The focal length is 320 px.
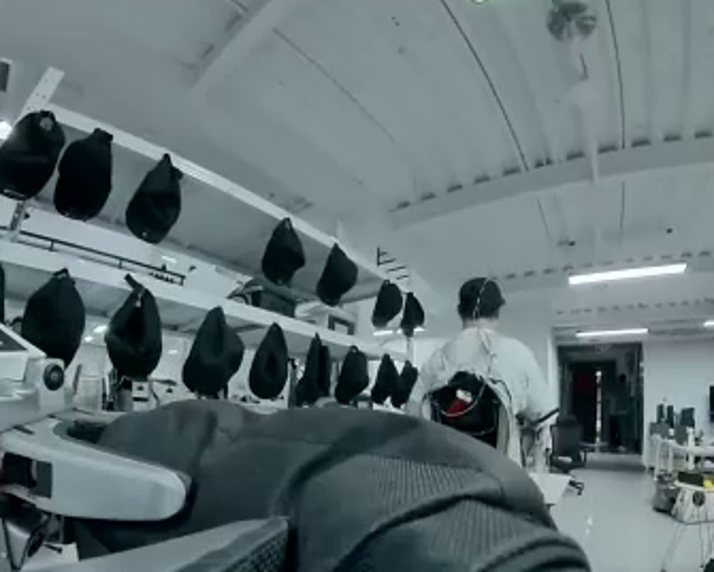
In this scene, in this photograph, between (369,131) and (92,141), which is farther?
(369,131)

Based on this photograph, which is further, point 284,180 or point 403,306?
point 284,180

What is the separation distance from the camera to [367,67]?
170.9 cm

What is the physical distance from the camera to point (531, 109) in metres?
1.852

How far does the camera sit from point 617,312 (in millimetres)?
4242

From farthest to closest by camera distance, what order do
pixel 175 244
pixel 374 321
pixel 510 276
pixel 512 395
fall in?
pixel 510 276
pixel 374 321
pixel 175 244
pixel 512 395

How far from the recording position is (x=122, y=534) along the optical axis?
0.320ft

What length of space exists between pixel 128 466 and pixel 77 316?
67.9 centimetres

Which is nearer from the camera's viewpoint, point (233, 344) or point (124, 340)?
point (124, 340)

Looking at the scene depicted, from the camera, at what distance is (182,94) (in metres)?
1.764

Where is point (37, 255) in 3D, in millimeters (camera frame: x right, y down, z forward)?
(-749, -118, 568)

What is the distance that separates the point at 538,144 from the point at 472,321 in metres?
1.599

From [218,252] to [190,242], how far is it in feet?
0.496

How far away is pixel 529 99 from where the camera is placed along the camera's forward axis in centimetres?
178.0

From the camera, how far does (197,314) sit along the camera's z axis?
100.0 centimetres

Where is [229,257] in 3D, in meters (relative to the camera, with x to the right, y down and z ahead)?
(-0.640, -0.161, 1.569)

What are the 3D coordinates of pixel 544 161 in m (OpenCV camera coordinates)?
(1.368, -0.956, 2.237)

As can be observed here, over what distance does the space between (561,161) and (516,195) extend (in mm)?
420

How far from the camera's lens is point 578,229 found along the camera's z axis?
2947 mm

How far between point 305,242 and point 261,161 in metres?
1.395

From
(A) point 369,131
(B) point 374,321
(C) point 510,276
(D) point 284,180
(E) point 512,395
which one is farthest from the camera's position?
(C) point 510,276

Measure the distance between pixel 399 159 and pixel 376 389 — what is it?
5.639 ft

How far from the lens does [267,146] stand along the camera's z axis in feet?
7.481
